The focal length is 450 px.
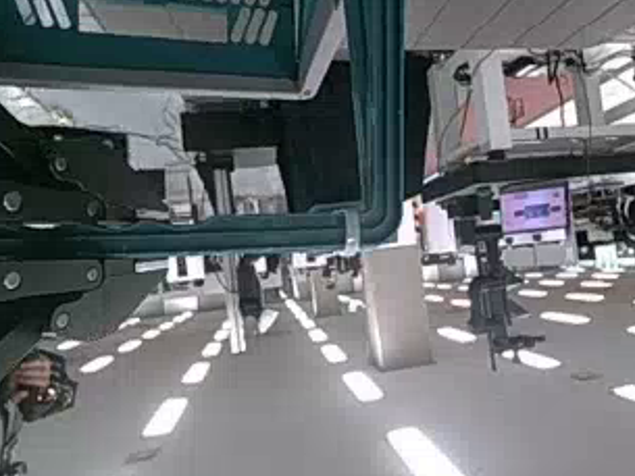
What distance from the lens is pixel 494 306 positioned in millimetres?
2218

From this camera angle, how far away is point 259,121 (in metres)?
2.741

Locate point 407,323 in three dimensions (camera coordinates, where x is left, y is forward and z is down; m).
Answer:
(-1.200, 5.945, 1.144)

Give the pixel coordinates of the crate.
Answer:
[136, 34]

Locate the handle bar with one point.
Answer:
(375, 117)

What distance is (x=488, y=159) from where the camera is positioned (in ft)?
6.167

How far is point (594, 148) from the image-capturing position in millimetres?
2017

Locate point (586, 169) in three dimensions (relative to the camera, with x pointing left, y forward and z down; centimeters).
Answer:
(-120.6, 194.3, -31.0)

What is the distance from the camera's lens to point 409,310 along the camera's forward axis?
5988 mm

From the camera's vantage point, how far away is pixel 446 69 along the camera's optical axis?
2.254 m

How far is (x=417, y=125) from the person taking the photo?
2473mm

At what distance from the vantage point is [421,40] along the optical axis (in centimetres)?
68.6

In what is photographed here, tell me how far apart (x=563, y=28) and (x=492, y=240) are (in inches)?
64.66

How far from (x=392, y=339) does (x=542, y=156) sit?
4.304m
